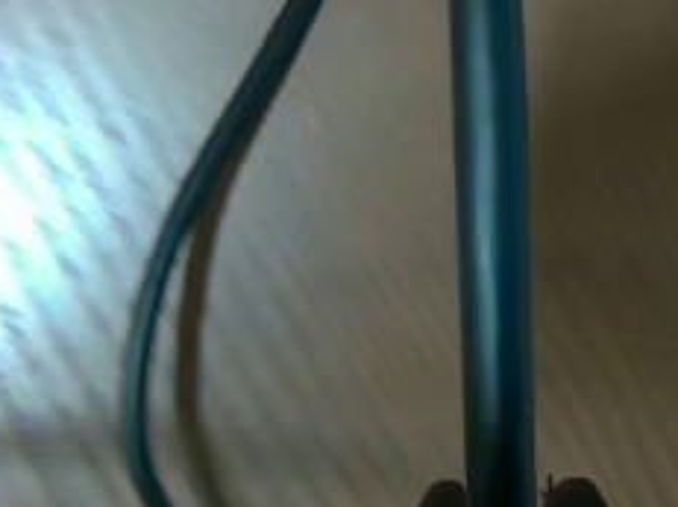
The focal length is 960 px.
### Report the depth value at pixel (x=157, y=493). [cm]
18.8 centimetres

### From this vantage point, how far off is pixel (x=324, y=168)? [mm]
173 millimetres

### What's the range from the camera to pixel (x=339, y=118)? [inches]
6.7 inches

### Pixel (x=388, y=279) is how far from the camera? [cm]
17.8 centimetres

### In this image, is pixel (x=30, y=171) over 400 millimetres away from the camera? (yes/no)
no

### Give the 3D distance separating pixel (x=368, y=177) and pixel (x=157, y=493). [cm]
7.2 centimetres

